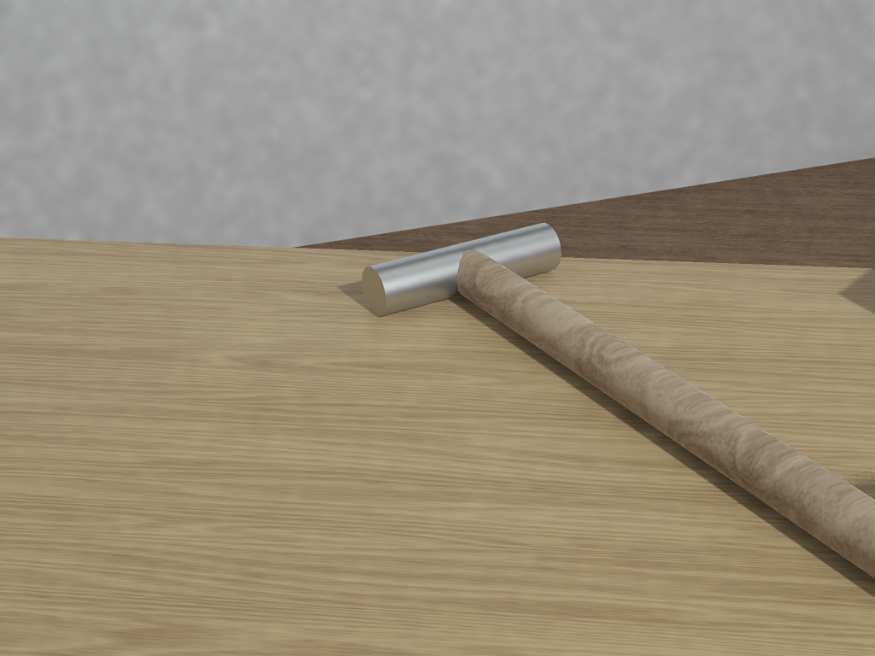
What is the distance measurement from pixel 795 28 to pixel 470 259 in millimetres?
2758

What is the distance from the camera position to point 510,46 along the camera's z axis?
3.055m

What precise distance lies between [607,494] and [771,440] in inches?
2.78

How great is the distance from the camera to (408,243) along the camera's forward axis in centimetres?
308.7

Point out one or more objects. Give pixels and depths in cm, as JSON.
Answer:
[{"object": "hammer", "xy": [629, 378], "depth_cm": 63.4}]

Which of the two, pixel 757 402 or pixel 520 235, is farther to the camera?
pixel 520 235

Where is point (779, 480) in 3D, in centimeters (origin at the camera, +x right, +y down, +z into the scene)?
(13.5, 6.0, 55.9)

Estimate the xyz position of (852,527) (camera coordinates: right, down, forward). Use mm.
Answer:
(155, 75, 530)

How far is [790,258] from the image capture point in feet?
9.810

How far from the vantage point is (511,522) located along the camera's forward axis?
1.873 feet

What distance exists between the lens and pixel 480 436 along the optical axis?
63.0cm

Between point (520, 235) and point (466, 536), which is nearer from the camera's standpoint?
point (466, 536)

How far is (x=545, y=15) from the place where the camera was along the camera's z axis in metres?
3.053

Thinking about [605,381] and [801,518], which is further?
[605,381]

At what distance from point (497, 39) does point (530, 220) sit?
1.365 ft

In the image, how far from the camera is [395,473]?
1.982ft

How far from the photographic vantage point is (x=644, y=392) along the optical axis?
0.625 metres
